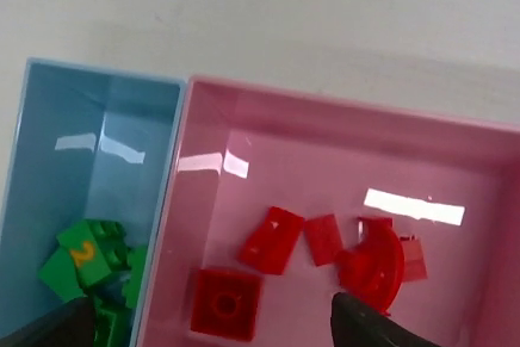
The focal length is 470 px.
(1) Picture-wise, does getting the wide pink bin located at (490,198) to the green lego located at (57,271) require moving it down or up?
Solution: down
(2) Is the gripper located left or right of the wide pink bin located at (490,198) in the camera view?
Solution: left
(3) In the picture, would the green lego located at (57,271) be moved right or left to get to the wide pink bin located at (490,198)?
Solution: right
(4) After the gripper moves 10 cm in its pointing direction, are the fingertips beyond the point level with the wide pink bin located at (490,198)? True or false?
Solution: true
